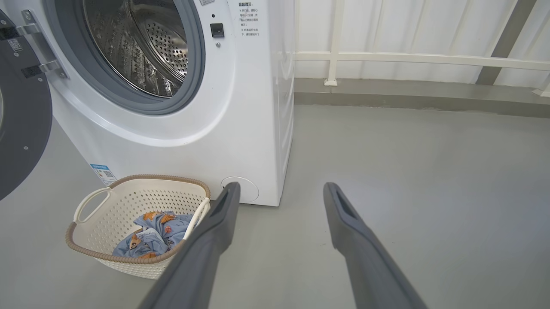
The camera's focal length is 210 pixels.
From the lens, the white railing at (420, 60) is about 100cm away.
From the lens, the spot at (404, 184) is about 64cm away.
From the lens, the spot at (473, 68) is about 109cm away.
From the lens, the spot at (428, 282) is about 42cm away.
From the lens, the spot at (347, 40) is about 107cm away.
